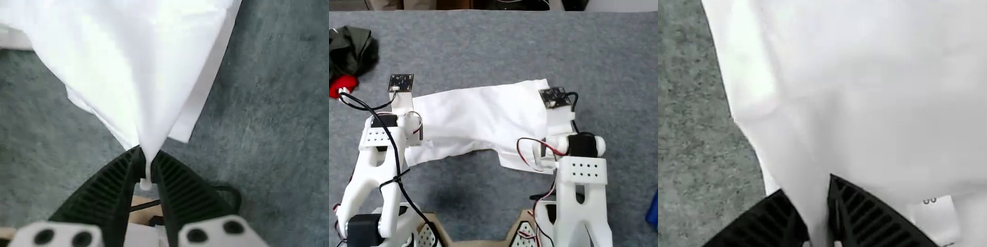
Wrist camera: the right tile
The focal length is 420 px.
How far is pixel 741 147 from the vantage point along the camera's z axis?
0.16 meters

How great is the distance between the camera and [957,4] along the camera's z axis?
0.14 meters

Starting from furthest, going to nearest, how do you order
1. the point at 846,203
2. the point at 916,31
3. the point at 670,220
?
the point at 670,220, the point at 916,31, the point at 846,203

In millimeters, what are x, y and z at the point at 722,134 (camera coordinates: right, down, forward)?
(-39, 4, 164)

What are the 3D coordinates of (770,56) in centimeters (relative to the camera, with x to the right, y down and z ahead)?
(-1.8, -2.3, 14.6)

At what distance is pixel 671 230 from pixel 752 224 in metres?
0.08

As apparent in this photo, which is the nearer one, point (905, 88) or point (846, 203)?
point (846, 203)

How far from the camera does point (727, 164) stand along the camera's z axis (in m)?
0.17

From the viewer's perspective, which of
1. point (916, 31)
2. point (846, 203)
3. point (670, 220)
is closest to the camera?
point (846, 203)

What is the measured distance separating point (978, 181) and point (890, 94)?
0.04m

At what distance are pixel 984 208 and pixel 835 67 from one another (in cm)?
7.4

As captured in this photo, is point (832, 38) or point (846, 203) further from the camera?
point (832, 38)

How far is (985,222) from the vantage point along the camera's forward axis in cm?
15.2

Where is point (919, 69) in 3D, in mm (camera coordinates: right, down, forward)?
(34, -19, 144)

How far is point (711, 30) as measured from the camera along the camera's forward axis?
15.5cm

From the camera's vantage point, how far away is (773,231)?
4.11 inches

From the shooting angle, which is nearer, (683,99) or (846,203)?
(846,203)

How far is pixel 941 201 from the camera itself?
0.15m

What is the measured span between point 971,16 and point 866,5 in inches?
1.42

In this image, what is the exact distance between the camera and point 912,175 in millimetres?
149

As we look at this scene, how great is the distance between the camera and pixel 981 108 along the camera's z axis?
0.477 ft

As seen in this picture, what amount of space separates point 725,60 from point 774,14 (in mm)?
26

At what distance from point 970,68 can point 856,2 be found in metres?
0.05
